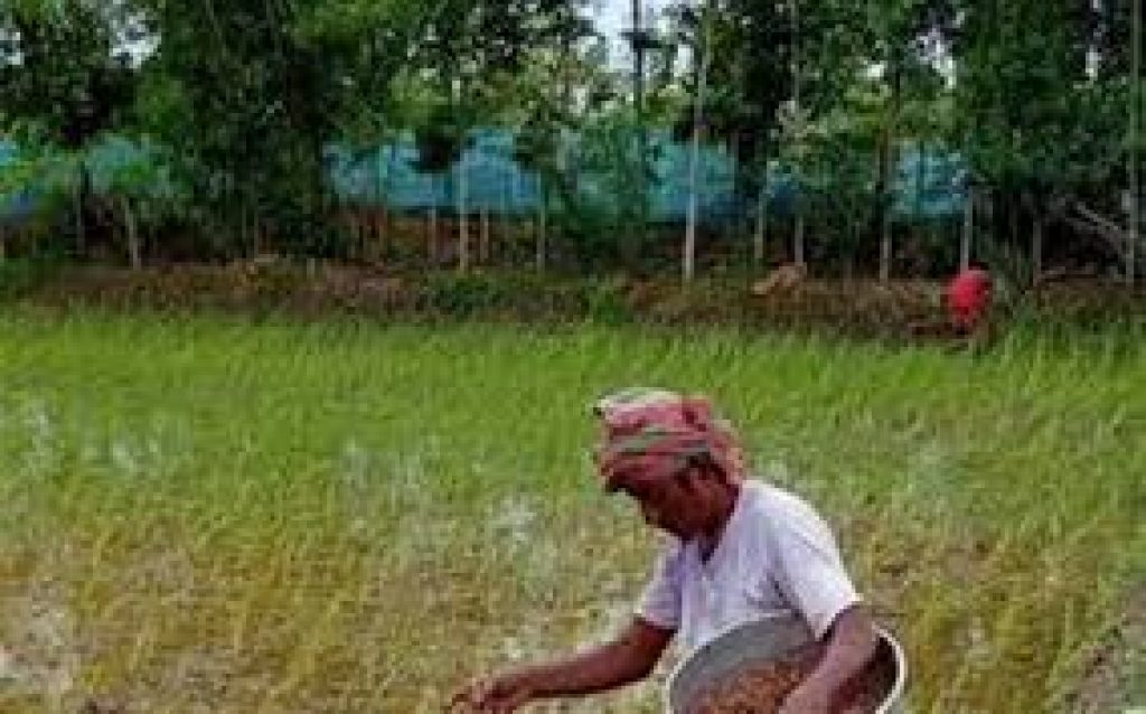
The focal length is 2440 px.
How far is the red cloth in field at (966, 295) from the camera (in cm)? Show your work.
Opposite edges: (980, 267), (955, 328)
Physical size ~ 37.4 cm
Size in the image = sqrt((980 - 955)**2 + (328 - 267)**2) = 66 px
Depth = focal length * physical size / size in the image = 2440 * 37.4 / 66 = 1382.7 cm
